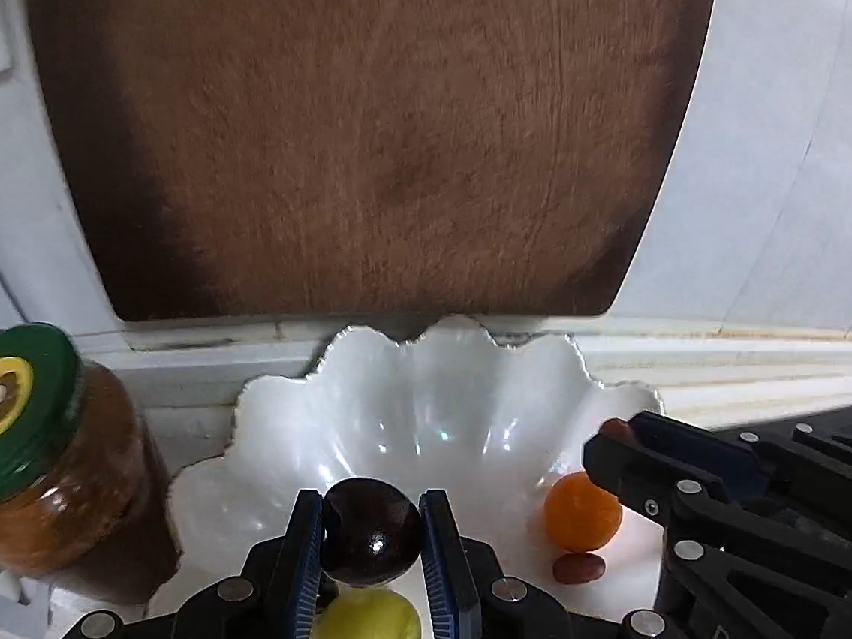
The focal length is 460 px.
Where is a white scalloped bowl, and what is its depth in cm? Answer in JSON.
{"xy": [451, 393], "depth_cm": 27.0}
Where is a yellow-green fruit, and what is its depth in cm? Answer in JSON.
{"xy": [369, 634], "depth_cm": 17.0}
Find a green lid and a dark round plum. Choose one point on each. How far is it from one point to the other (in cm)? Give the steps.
Green lid: pixel (34, 453), depth ≈ 12.3 cm
Dark round plum: pixel (371, 535), depth ≈ 10.9 cm
Gap in the image plane ≈ 11.3 cm
Depth gap = 12.3 − 10.9 = 1.4 cm
Distance = √(gap in the image plane² + depth gap²) = √(11.3² + 1.4²) = 11.4 cm
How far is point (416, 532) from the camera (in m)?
0.11
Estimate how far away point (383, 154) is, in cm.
16.2
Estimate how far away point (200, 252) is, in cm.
19.1
